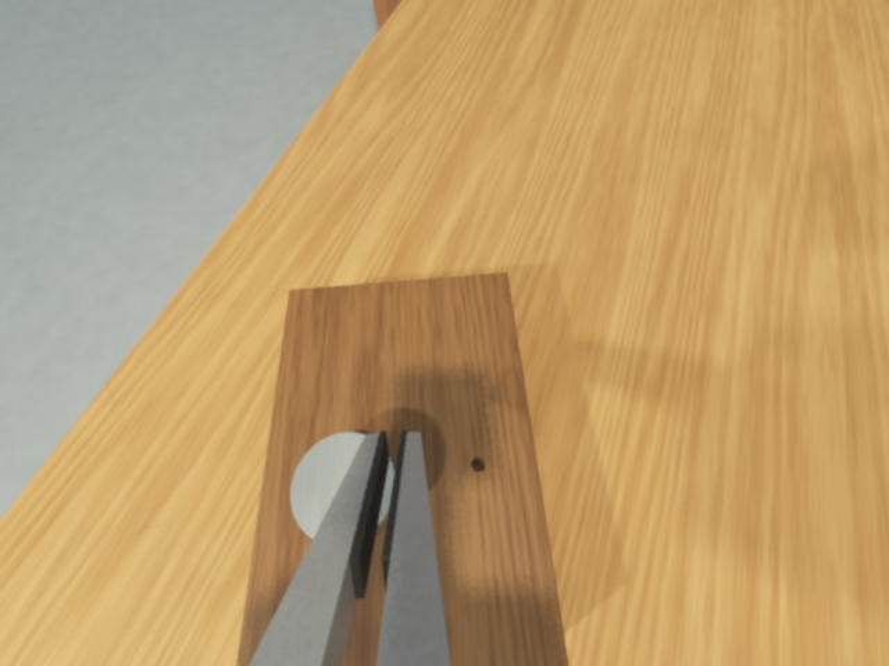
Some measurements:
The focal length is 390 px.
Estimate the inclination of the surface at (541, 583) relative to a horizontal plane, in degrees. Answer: 0
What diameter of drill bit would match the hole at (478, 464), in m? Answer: 0.005
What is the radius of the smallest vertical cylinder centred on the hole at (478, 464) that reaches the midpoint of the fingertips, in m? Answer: 0.022
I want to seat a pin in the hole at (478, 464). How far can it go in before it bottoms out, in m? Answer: 0.004
